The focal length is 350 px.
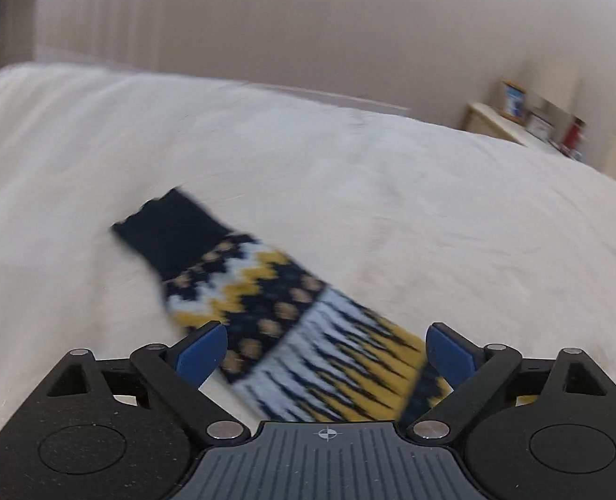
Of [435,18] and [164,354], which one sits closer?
[164,354]

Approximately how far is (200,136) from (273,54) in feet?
2.518

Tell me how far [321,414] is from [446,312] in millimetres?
127

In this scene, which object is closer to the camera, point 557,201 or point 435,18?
point 557,201

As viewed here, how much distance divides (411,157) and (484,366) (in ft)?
1.137

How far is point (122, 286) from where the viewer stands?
20.1cm

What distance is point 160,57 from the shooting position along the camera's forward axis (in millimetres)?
922

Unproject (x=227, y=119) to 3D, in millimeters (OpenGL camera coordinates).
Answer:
(-85, 136, -343)

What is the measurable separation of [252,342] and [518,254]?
0.277 meters

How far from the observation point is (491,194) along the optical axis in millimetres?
381

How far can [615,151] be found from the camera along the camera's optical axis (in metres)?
0.882

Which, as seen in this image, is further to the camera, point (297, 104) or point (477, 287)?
point (297, 104)

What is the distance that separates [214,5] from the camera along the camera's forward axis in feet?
2.674

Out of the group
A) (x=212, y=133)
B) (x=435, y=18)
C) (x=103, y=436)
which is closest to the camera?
(x=103, y=436)

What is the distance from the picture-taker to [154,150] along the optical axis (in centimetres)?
29.5

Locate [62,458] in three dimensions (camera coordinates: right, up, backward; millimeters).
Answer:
(-47, -39, -45)

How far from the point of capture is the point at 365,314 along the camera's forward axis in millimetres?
231

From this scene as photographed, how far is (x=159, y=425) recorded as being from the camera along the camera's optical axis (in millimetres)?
60

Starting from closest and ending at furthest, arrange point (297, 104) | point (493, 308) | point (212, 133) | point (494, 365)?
point (494, 365), point (493, 308), point (212, 133), point (297, 104)

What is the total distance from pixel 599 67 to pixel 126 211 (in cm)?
150.4

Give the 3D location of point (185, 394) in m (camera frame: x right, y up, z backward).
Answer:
(-0.029, -0.033, -0.073)

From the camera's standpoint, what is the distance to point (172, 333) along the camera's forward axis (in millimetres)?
187

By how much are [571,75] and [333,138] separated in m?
1.154
